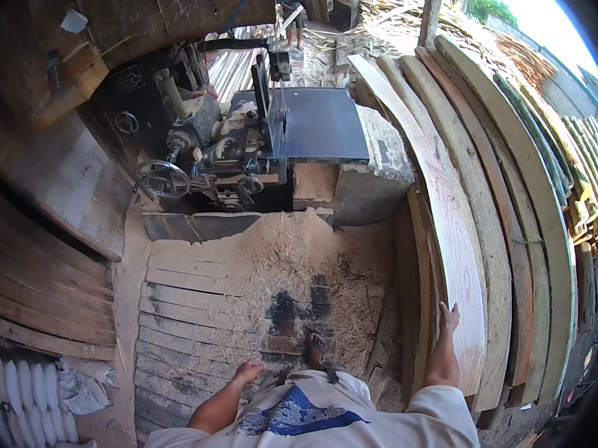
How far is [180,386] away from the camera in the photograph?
115.1 centimetres

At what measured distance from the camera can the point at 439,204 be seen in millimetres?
989

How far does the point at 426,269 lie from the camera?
928mm

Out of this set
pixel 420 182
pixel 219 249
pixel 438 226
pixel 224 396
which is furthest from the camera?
pixel 219 249

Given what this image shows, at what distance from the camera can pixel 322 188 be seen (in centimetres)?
136.5

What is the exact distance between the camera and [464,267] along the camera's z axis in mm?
810

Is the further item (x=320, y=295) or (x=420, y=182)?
(x=320, y=295)

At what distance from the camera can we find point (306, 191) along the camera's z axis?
135.6 cm

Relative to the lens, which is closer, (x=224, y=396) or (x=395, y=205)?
(x=224, y=396)

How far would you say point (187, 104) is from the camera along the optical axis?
0.973 metres

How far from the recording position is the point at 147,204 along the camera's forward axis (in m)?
1.360

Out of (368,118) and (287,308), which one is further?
(287,308)

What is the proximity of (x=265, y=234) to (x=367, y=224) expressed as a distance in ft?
2.334

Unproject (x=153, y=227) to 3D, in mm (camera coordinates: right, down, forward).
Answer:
(-1126, 31, 1536)

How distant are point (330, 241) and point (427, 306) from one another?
32.45 inches

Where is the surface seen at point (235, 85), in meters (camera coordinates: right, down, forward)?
(-0.868, -1.984, 2.749)

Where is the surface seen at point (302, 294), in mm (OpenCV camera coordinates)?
(29, 473, 1509)

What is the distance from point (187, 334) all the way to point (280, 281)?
78.3cm

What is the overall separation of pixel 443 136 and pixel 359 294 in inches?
48.85

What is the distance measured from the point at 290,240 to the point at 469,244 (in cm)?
106.5

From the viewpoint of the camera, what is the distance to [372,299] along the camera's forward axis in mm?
1455

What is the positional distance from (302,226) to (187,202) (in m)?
0.950

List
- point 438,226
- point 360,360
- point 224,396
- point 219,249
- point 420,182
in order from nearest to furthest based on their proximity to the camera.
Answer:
1. point 224,396
2. point 438,226
3. point 420,182
4. point 360,360
5. point 219,249
